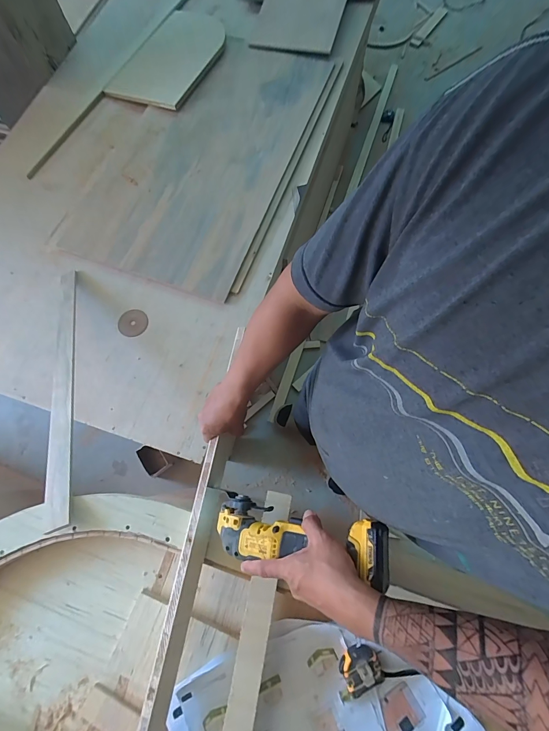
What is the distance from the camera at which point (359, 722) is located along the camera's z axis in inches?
21.48

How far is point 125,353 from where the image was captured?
1.00m

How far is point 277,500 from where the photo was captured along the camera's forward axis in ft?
1.97

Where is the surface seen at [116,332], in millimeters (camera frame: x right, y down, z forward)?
(-497, -103, 1019)

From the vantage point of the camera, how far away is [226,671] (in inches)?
22.18

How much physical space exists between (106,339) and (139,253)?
302 millimetres

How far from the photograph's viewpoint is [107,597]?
24.54 inches

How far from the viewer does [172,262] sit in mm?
1084

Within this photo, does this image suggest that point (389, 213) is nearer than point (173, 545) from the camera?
Yes

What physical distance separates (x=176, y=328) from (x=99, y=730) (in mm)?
891

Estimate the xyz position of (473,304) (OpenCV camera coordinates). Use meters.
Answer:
(0.120, -0.037, 0.195)

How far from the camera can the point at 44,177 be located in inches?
44.95

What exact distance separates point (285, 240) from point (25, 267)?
2.865 feet

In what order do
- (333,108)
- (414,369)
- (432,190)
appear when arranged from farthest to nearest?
(333,108) → (414,369) → (432,190)

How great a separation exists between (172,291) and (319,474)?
91.9cm

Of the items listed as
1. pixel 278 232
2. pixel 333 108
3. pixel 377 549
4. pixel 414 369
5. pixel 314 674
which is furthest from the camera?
pixel 333 108

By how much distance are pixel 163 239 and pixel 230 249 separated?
0.748 ft

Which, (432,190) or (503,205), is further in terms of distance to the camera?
(432,190)

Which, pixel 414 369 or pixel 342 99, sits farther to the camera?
pixel 342 99

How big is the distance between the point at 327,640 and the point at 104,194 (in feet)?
4.70

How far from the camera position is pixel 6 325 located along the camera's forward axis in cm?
102.2

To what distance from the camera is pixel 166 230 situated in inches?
43.59

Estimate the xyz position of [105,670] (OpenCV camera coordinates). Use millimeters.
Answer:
(-306, 554, 587)
